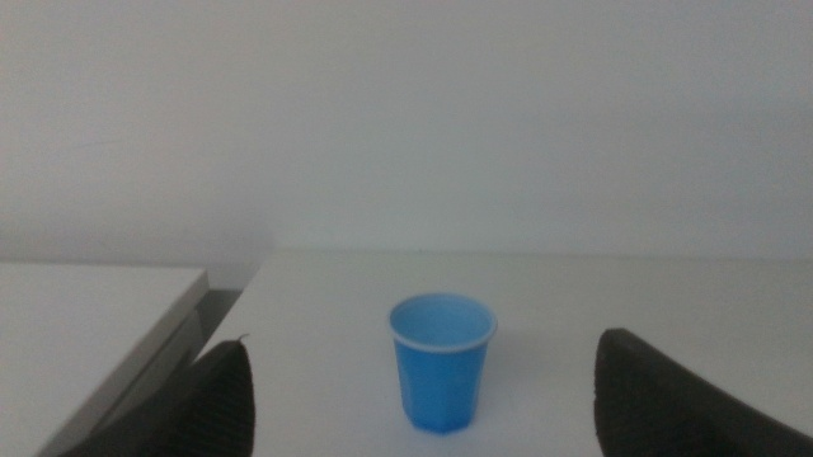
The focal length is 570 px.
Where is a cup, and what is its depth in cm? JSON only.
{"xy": [442, 362], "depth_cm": 35.2}
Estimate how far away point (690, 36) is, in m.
0.548
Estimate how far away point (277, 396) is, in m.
0.417
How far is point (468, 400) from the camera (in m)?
0.377
